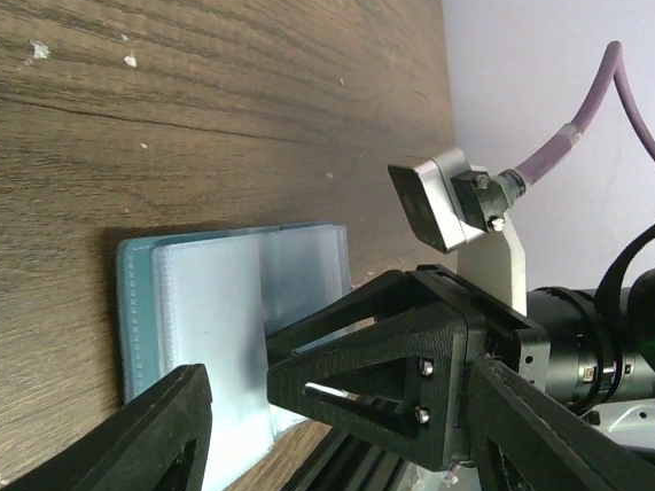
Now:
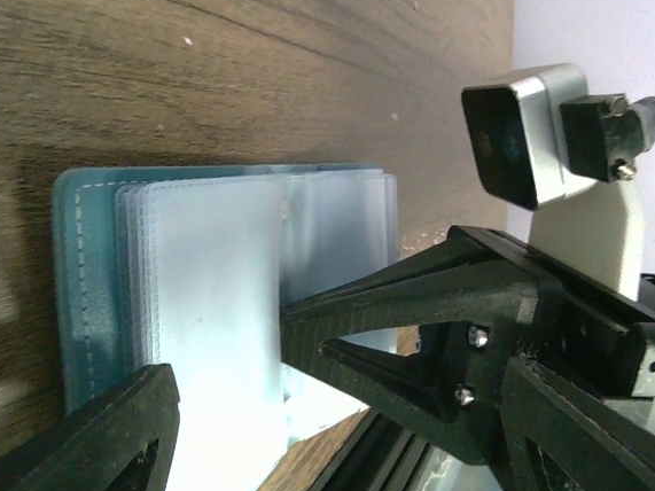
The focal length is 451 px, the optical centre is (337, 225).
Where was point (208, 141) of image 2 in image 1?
[163, 216]
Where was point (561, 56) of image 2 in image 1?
[495, 102]
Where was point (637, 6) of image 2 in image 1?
[552, 55]
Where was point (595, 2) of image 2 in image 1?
[518, 54]
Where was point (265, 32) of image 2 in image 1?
[205, 129]
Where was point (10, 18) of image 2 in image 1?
[22, 153]
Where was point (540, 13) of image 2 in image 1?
[472, 65]
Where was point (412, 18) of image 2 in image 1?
[339, 93]
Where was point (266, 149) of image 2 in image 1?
[212, 217]
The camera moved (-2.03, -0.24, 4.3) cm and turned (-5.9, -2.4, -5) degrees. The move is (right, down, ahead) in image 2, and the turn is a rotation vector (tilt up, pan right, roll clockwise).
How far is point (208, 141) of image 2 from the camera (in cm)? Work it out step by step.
Match in image 1: (163, 216)
Lens distortion: small
Corrected for the turn = (163, 216) rotated by (5.9, 2.4, 5) degrees = (186, 156)
Disparity in x = 186 − 208 = -22 px
Pixels from centre = 186 − 337 = -151 px
Depth = (focal length × move right − pixels from centre × move ahead) / disparity = (451 × (-2.03) − (-151) × 4.3) / (-22) = (-915.53 − (-649.3)) / (-22) = -266.23 / (-22) = 12.1 cm
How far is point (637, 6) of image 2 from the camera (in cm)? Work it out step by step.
Match in image 1: (552, 55)
Lens distortion: small
Corrected for the turn = (552, 55) rotated by (5.9, 2.4, 5) degrees = (603, 17)
Disparity in x = 603 − 637 = -34 px
Pixels from centre = 603 − 337 = 266 px
Depth = (focal length × move right − pixels from centre × move ahead) / disparity = (451 × (-2.03) − 266 × 4.3) / (-34) = (-915.53 − 1143.8) / (-34) = -2059.33 / (-34) = 60.6 cm
